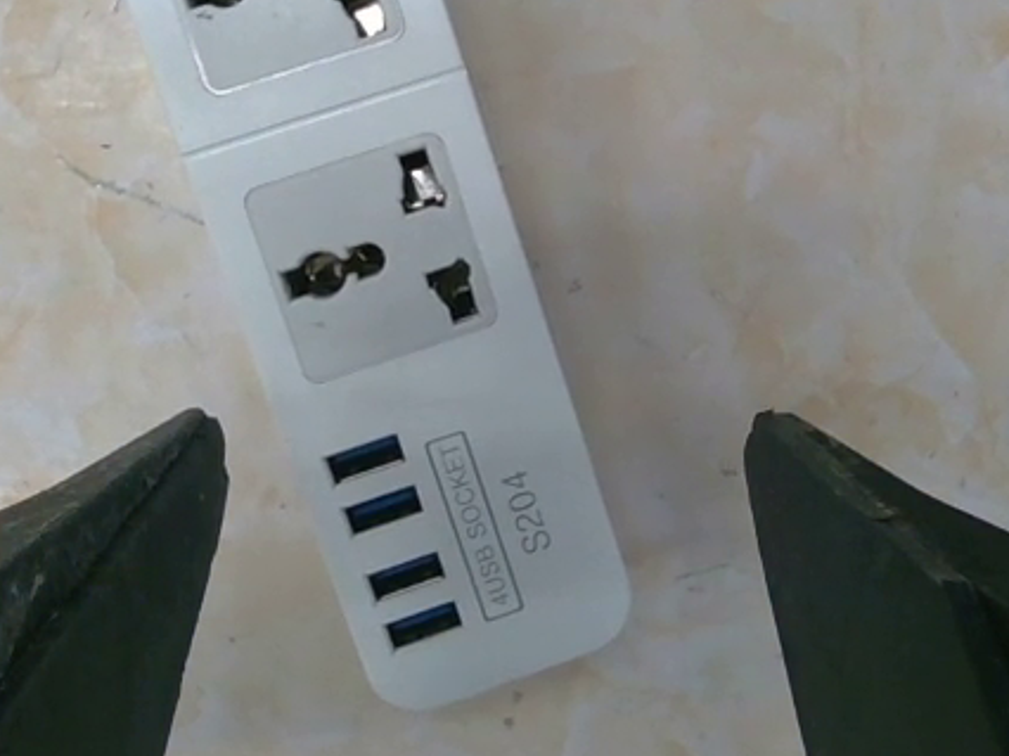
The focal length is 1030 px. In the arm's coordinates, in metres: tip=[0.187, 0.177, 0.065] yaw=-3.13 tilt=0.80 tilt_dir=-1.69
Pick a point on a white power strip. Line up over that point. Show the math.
White power strip: at (344, 186)
Going straight down, the gripper lands at: (474, 398)
Offset right in the picture ≈ -0.022 m
Offset up in the picture ≈ 0.036 m
Picture right, in the arm's axes = (cos(yaw), sin(yaw)) = (cos(-3.13), sin(-3.13)) = (-1.000, -0.012)
Picture up, in the arm's axes = (-sin(yaw), cos(yaw)) = (0.012, -1.000)
Move = offset right × picture right + offset up × picture up = -0.022 × (-1.000, -0.012) + 0.036 × (0.012, -1.000) = (0.022, -0.036) m
New position = tip + move = (0.187, 0.177) + (0.022, -0.036) = (0.209, 0.141) m
Distance to move = √(0.022² + (-0.036)²) = 0.042 m
Lined up before moving (within 0.02 m)? 0.042 ≥ 0.02, so no
